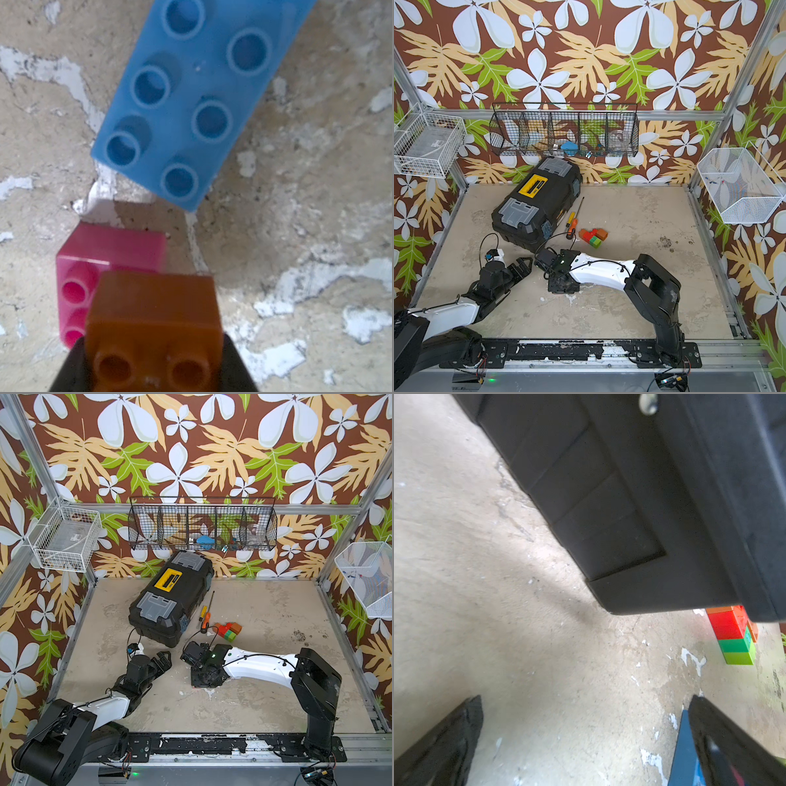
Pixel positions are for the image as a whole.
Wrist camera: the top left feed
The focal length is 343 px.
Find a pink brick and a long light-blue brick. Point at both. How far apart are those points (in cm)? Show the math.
Pink brick: pixel (110, 250), depth ~ 10.8 cm
Long light-blue brick: pixel (211, 48), depth ~ 7.9 cm
Difference across the image ~ 5.7 cm
Depth difference = 10.8 - 7.9 = 2.9 cm
Total distance = sqrt(difference across the image**2 + depth difference**2) = sqrt(5.7**2 + 2.9**2) = 6.4 cm
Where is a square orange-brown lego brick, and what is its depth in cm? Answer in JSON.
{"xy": [155, 333], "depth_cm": 7.8}
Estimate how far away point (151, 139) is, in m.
0.09
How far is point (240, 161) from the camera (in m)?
0.10
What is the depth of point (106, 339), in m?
0.08
